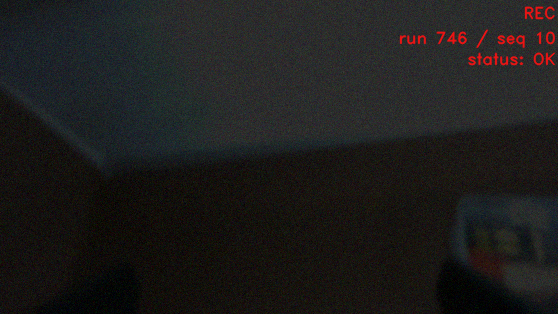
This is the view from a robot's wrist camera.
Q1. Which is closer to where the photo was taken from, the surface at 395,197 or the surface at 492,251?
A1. The surface at 492,251

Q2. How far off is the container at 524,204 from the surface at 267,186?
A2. 46.8 centimeters

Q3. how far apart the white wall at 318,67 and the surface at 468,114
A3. 32.0 centimeters

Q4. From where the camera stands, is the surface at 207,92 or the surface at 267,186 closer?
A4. The surface at 207,92

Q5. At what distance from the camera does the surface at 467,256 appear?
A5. 49.3 centimeters

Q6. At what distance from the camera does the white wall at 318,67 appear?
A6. 51.0 centimeters

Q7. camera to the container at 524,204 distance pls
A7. 52.4 centimeters

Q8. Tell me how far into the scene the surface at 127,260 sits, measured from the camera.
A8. 63.3 centimeters

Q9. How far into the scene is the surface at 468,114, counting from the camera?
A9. 59.5 centimeters

